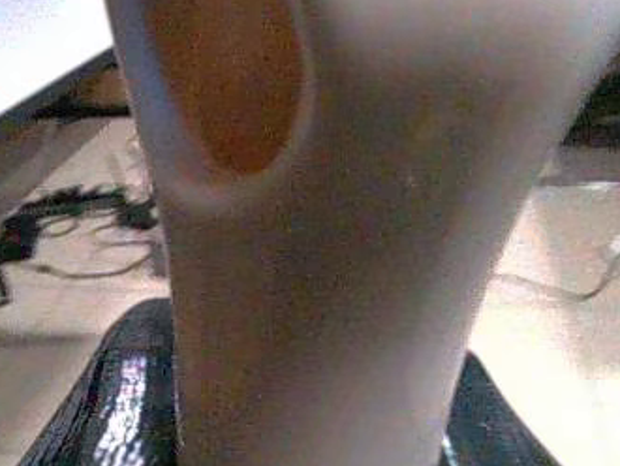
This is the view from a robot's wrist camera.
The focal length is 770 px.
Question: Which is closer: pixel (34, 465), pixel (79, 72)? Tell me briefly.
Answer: Looks like pixel (34, 465).

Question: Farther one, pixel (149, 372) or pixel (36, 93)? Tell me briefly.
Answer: Looks like pixel (36, 93).

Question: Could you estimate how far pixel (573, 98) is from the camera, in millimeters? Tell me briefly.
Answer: 67 mm or so.

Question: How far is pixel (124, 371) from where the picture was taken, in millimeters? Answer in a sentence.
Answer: Pixel (124, 371) sits about 70 mm away.

